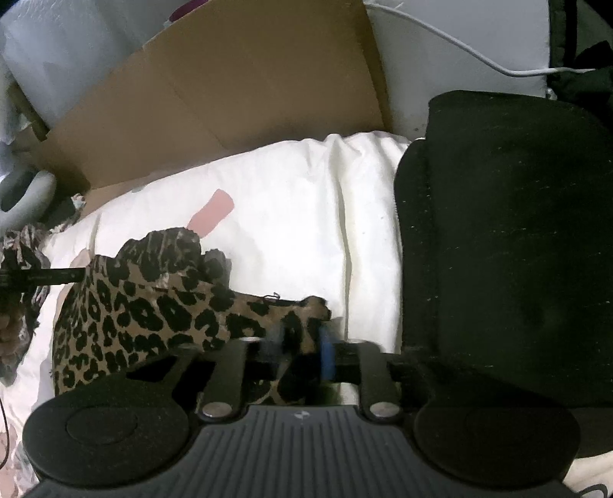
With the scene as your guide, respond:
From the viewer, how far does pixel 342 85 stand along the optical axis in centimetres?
25.1

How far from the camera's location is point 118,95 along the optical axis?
0.325 metres

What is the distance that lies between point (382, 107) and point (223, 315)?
257mm

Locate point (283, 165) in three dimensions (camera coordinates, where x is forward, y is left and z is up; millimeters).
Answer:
(296, 20, 103)

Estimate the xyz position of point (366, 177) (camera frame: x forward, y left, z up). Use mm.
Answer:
(243, -57, 74)

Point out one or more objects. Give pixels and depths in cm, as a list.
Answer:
- black garment [505,249]: 14.1 cm

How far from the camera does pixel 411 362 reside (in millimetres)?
80

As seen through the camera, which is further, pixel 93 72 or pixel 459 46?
pixel 93 72

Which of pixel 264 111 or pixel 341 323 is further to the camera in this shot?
pixel 264 111

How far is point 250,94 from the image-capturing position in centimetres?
28.3

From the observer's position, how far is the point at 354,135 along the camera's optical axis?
0.285 metres

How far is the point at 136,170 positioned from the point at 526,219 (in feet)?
1.999

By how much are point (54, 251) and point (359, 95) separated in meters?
0.649

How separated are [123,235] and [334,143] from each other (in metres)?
0.316

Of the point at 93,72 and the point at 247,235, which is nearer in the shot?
the point at 247,235

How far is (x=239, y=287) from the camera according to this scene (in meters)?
0.237

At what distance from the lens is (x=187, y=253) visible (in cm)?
22.8

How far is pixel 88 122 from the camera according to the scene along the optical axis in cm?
39.4
